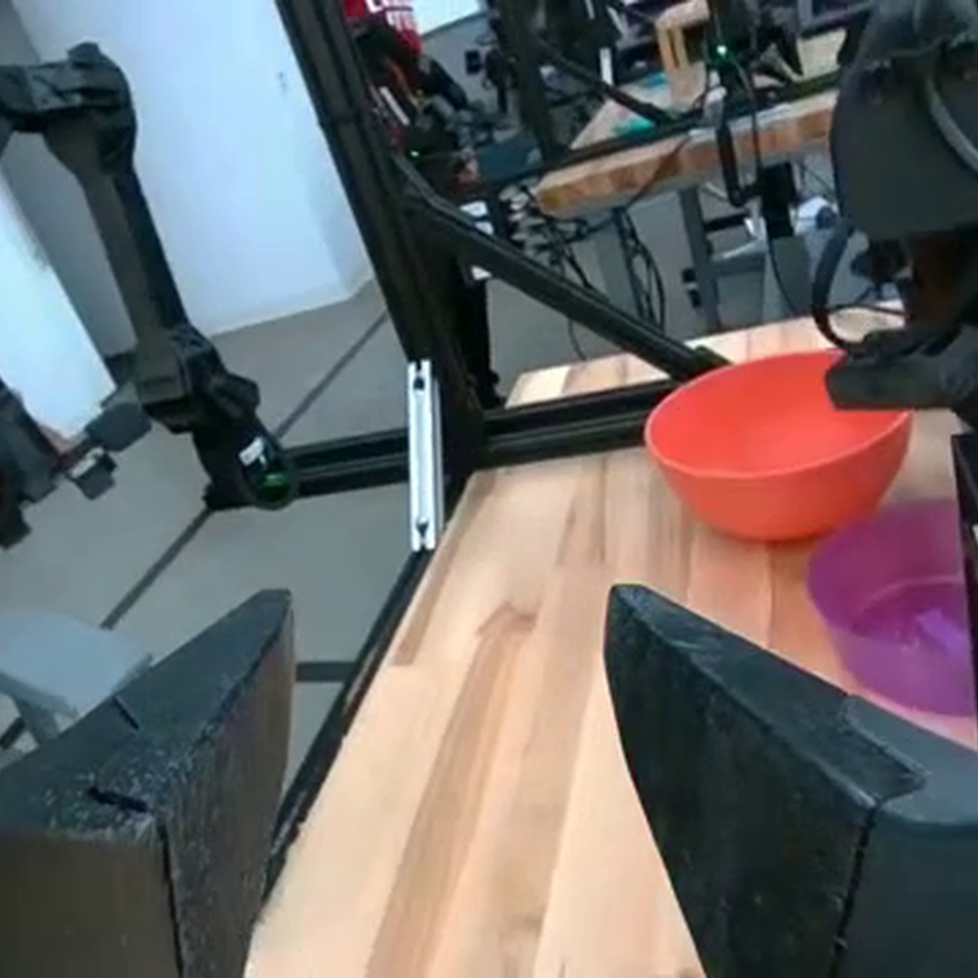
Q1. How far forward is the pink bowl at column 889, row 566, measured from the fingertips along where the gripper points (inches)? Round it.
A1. ~13 inches

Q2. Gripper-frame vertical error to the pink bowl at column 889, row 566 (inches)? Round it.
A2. down: 6 inches

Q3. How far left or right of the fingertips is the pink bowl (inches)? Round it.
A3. right: 10 inches

